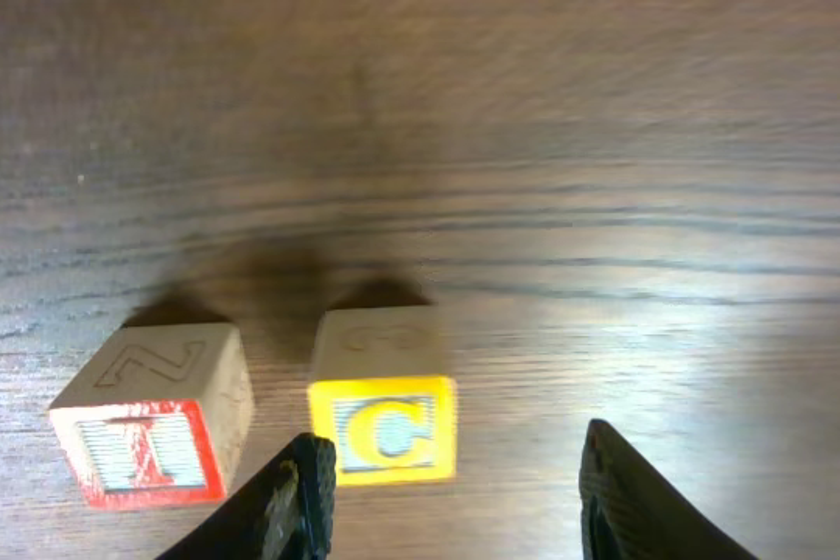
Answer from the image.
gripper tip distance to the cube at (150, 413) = 58 millimeters
